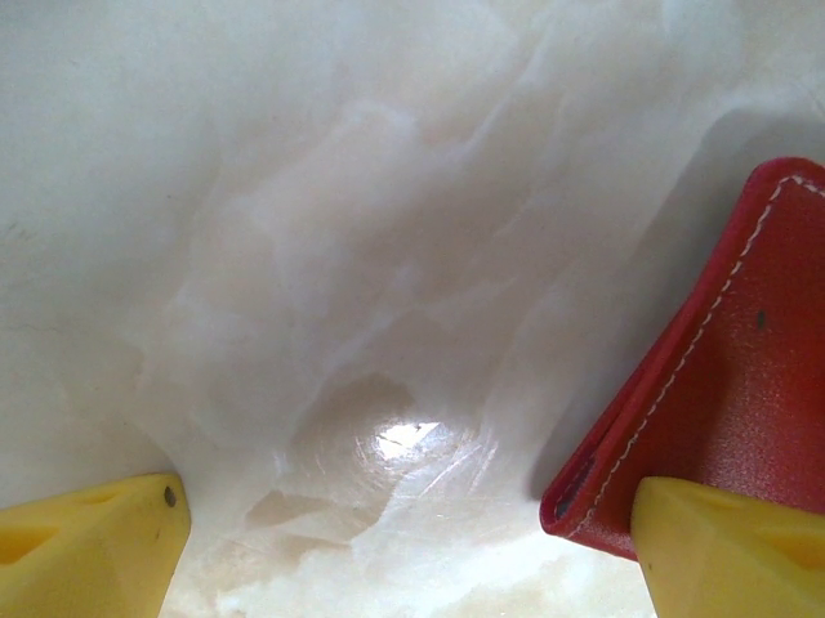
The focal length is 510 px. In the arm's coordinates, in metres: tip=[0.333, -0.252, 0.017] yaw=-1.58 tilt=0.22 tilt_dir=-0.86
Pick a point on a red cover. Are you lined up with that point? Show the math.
Red cover: pixel (719, 408)
Spot straight below the gripper: (404, 483)
Error right in the picture ≈ 0.055 m
Error up in the picture ≈ 0.019 m
Picture right, in the arm's axes = (cos(yaw), sin(yaw)) = (cos(-1.58), sin(-1.58)) = (-0.009, -1.000)
Picture up, in the arm's axes = (-sin(yaw), cos(yaw)) = (1.000, -0.009)
Move = error right · picture right + error up · picture up = 0.055 · (-0.009, -1.000) + 0.019 · (1.000, -0.009) = (0.019, -0.055) m
Target = tip + move = (0.333, -0.252) + (0.019, -0.055) = (0.352, -0.307) m
Length of the move = √(0.019² + (-0.055)²) = 0.058 m
Lined up (within 0.02 m)? 0.058 ≥ 0.02, so no
